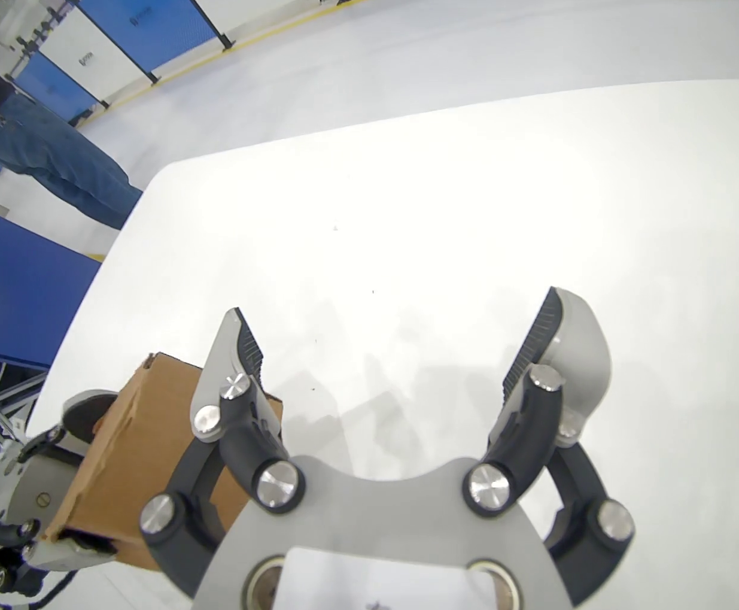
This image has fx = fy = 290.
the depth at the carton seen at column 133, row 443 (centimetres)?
13.2 cm.
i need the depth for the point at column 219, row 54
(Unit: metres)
2.986 m.
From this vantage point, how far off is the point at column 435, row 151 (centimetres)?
33.5 cm.
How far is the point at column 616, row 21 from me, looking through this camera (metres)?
1.129 m.
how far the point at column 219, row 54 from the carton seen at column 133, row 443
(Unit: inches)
170.2 in.
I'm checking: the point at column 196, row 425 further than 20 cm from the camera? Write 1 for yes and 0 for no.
0
